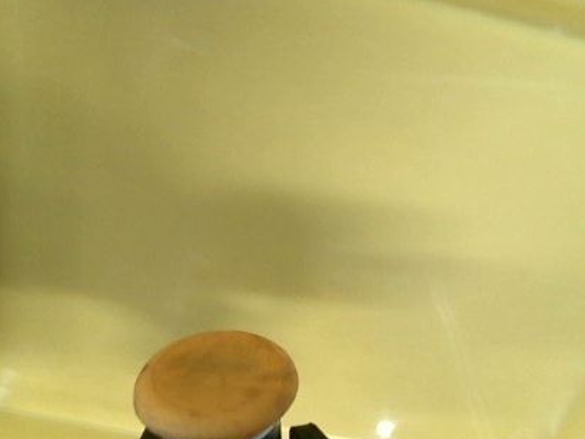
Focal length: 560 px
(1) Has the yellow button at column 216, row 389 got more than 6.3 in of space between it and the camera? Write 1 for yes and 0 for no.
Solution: 0
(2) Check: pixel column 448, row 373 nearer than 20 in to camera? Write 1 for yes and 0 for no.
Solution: 1
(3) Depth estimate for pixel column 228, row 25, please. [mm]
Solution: 162 mm.
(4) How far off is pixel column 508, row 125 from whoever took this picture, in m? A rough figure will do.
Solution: 0.18 m.
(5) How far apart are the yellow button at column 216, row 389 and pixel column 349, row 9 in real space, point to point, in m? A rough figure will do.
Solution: 0.11 m.
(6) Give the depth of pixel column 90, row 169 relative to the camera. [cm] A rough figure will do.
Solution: 19 cm.
